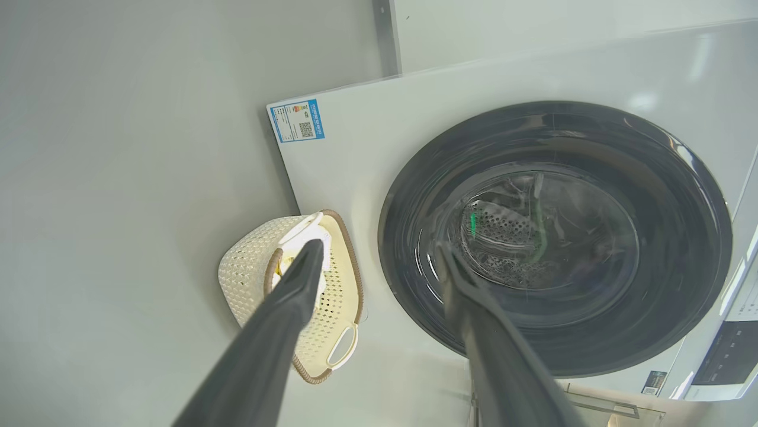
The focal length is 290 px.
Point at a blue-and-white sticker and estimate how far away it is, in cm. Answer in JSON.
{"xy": [296, 116], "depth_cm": 51.6}
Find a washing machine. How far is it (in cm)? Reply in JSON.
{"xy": [561, 159], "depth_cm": 38.8}
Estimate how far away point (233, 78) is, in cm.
50.1
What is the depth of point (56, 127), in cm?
30.0
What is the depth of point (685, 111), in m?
0.306
